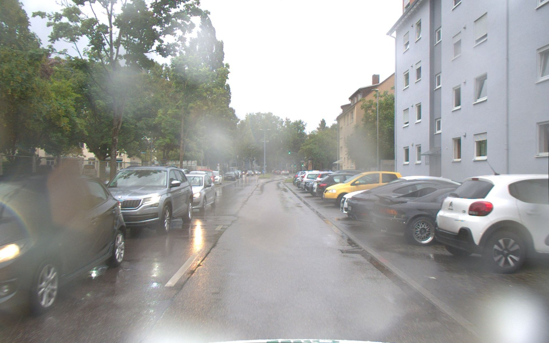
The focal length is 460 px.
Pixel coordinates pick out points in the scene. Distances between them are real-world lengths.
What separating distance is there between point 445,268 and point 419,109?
27010mm

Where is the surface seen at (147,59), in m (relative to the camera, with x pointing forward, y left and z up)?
(18.05, 5.13, 4.08)

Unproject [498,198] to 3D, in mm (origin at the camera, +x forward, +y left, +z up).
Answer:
(7247, -3452, -440)

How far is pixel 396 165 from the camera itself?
3772cm

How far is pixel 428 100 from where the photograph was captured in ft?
99.7

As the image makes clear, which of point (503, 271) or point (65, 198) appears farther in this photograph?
point (503, 271)

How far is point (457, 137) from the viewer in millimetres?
25749

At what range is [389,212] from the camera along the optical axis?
990 cm

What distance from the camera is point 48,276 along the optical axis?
4.93 meters

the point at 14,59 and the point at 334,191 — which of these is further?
the point at 334,191

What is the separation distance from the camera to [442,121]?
91.1 feet

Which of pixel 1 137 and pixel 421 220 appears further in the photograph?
pixel 1 137

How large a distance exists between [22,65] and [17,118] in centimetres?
755

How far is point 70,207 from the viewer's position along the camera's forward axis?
650 cm

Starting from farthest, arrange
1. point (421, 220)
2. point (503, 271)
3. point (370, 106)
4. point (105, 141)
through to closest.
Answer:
point (370, 106) → point (105, 141) → point (421, 220) → point (503, 271)

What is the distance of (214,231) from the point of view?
11.5m

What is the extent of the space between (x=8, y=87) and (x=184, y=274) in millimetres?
11712

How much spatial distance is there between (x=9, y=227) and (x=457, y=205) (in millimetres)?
6500

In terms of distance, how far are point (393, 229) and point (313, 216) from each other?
6.54 meters

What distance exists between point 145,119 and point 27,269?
99.5 ft

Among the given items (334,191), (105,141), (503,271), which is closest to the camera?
(503,271)

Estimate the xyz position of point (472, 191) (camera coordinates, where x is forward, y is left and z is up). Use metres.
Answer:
(7.33, -3.07, -0.35)

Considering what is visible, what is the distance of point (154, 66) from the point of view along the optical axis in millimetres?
18417
